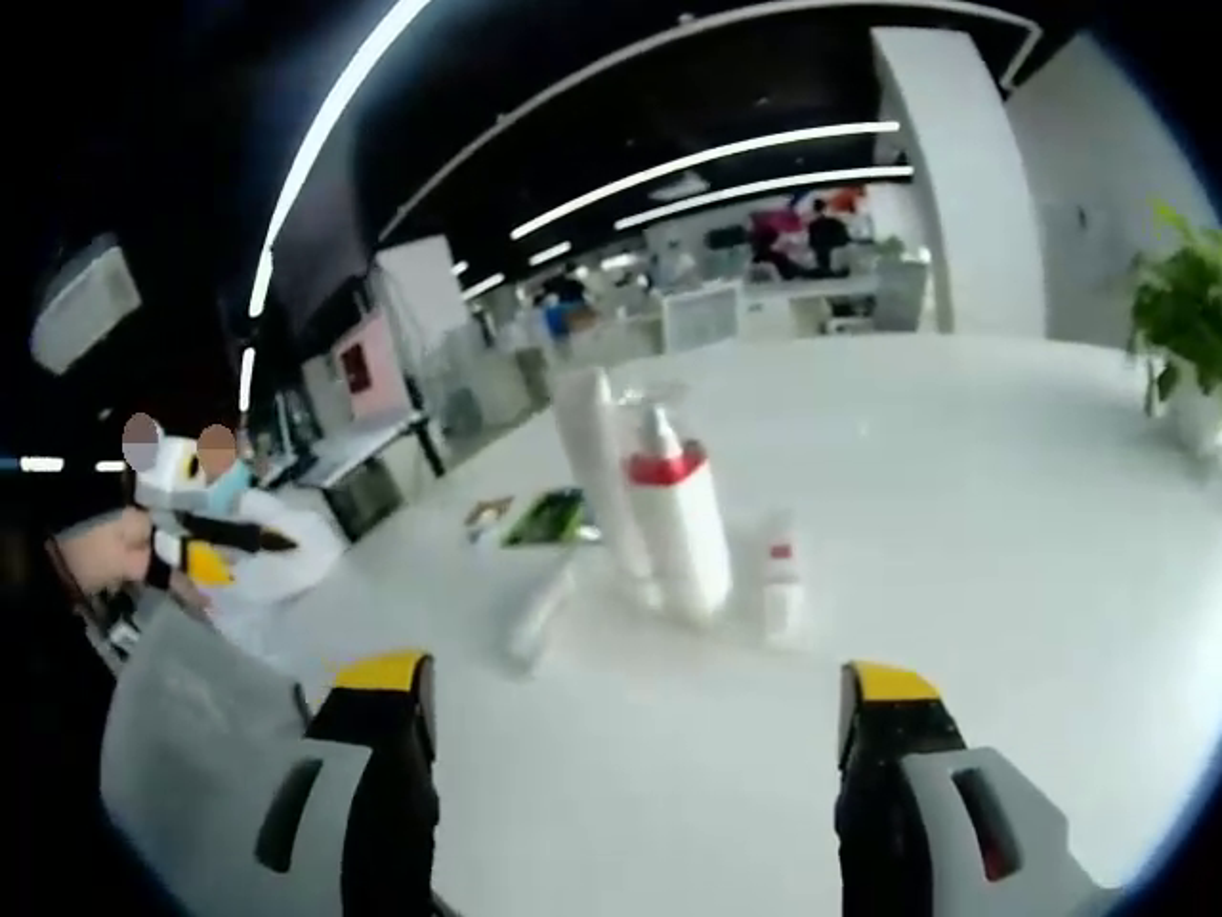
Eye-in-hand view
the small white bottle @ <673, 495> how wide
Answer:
4.8 centimeters
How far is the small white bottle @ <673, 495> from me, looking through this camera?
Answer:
22.2 centimeters
